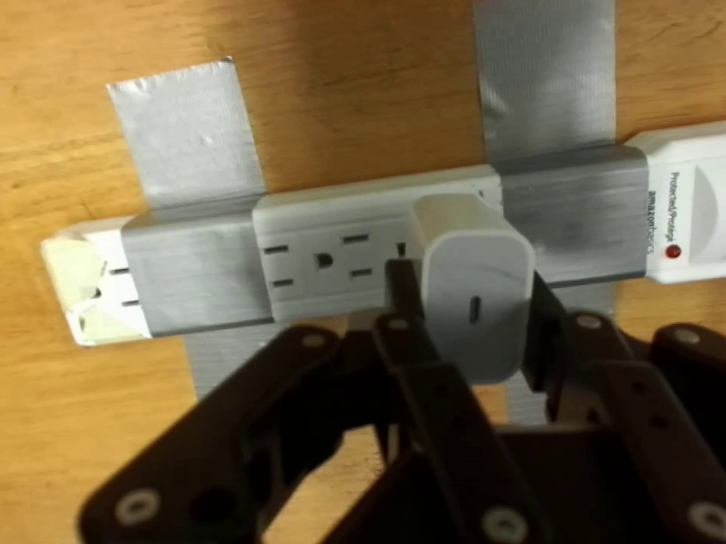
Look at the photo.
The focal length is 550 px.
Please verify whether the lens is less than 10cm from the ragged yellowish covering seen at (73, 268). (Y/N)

N

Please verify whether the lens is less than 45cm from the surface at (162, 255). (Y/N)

Y

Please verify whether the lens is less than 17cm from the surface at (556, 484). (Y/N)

Y

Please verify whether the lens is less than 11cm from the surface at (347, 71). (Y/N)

N

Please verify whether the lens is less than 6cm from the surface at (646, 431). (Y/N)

N

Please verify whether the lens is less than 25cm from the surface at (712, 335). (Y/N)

Y

